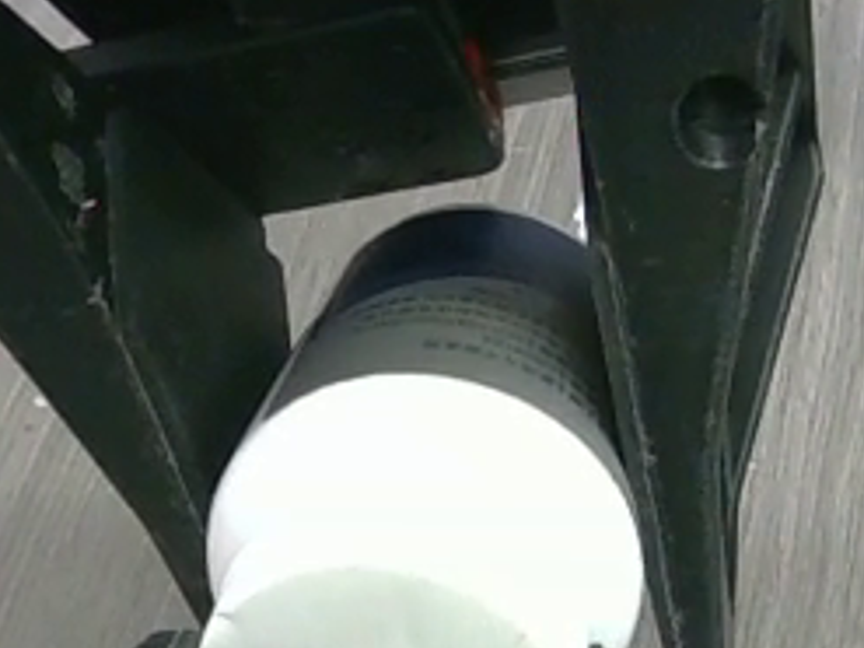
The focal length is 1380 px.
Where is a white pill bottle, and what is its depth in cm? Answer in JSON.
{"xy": [421, 534], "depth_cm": 13.0}
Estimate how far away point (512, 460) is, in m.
0.141
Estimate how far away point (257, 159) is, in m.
0.180
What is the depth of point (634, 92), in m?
0.125
